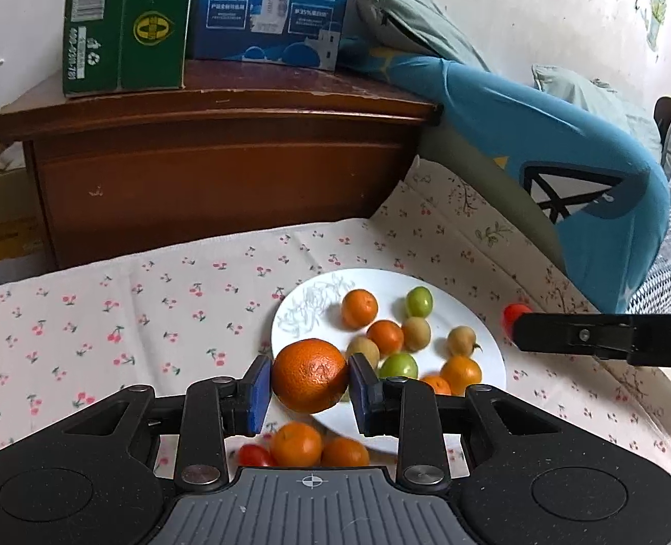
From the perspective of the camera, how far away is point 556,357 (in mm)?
343

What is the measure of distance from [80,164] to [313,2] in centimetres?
41.5

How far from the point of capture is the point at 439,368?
0.314 meters

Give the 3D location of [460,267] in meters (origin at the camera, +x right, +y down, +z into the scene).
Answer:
(0.144, -0.006, 0.425)

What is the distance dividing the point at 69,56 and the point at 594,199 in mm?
485

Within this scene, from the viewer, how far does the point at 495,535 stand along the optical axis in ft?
0.139

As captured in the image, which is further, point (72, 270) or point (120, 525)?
point (72, 270)

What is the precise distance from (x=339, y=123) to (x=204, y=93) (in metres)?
0.160

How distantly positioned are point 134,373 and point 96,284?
0.115 m

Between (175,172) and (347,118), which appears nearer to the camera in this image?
(175,172)

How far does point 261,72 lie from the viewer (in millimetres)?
429

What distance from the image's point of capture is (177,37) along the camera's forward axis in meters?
0.263

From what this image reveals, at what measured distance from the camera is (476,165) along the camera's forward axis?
16.06 inches

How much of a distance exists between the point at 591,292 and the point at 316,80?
0.387 meters

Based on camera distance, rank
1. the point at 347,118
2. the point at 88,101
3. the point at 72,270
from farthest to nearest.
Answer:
the point at 347,118
the point at 72,270
the point at 88,101

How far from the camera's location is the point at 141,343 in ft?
0.903

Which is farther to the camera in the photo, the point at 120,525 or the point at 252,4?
the point at 252,4

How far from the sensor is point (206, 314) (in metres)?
0.317

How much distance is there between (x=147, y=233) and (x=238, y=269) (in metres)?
0.115

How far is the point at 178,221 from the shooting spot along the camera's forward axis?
38.8 cm

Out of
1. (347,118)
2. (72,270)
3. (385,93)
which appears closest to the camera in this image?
(72,270)

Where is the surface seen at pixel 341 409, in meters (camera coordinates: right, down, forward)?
(0.005, 0.097, 0.257)

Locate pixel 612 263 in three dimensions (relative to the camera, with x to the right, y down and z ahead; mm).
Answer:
(254, -8, 281)
